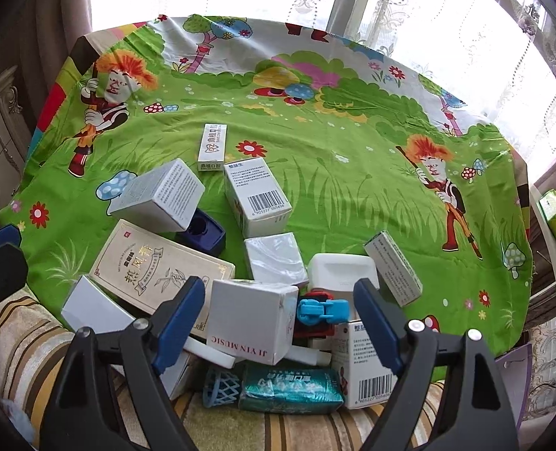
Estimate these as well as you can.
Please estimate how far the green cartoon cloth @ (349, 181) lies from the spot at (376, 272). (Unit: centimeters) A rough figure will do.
13 cm.
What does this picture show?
Two dark gripper fingers reach toward a pile of mostly white boxes and small items on a colourful cloth printed with cartoon characters.
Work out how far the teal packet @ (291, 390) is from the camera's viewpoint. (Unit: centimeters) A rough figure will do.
12 cm.
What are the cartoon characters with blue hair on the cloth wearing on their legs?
The cartoon characters have orange hair, not blue, and they wear dark trousers.
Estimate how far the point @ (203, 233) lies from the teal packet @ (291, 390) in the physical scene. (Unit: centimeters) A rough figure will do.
13 cm.
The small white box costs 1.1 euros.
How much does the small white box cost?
1.1 euros
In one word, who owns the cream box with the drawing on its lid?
Unknown
